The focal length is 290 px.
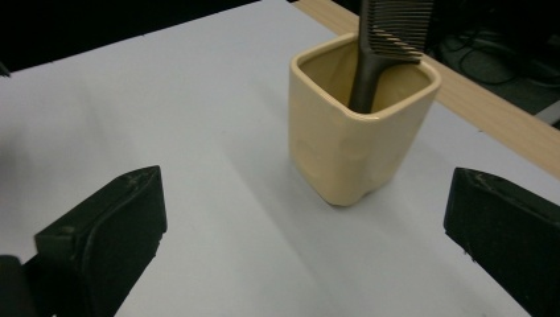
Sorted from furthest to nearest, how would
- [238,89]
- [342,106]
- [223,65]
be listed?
[223,65]
[238,89]
[342,106]

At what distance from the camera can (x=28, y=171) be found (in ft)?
0.93

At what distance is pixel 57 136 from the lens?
0.31 m

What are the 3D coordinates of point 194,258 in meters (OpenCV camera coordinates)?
(-0.067, 0.079, 0.225)

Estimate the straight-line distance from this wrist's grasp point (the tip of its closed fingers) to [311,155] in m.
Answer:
0.11

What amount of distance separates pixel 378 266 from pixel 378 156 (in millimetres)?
86

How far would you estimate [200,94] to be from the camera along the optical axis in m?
0.35

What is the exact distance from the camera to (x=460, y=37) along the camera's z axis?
5.163 feet

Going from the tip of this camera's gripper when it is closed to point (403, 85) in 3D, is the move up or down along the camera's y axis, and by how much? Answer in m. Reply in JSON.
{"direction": "up", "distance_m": 0.060}

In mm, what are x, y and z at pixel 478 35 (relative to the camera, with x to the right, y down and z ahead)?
(1091, -674, 1559)

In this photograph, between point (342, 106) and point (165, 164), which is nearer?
point (342, 106)

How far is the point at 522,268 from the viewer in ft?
0.22

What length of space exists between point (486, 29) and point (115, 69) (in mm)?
1886

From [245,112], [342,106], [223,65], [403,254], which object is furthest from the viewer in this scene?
[223,65]

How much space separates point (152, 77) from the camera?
1.221ft

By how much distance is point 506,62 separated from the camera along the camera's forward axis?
4.698 ft

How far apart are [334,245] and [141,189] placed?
185 mm

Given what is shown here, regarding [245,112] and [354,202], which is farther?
[245,112]

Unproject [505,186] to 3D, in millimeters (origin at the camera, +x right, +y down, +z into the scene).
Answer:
(59, 7, 74)

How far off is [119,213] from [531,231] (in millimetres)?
92

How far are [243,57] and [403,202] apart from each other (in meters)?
0.28

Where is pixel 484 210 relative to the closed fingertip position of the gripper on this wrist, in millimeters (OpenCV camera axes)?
(44, 7, -38)

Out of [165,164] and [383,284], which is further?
[165,164]

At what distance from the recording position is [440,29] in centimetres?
152.2

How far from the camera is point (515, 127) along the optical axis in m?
0.33

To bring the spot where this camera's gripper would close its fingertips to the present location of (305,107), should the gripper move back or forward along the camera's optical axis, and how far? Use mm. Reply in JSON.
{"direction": "forward", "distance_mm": 84}

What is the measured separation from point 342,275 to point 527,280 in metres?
0.16
